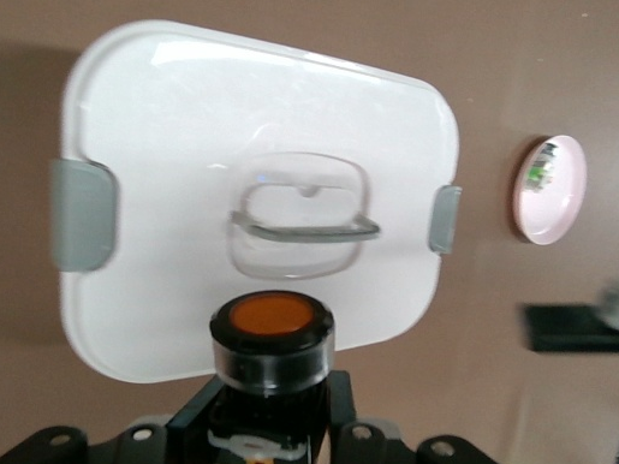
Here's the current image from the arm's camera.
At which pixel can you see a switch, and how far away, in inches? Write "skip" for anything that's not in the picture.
(272,345), 4.5 inches
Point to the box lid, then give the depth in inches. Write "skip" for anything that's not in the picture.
(256,123), 12.4 inches
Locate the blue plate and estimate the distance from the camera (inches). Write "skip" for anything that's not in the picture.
skip
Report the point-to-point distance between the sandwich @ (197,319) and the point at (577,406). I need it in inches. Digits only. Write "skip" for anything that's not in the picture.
skip
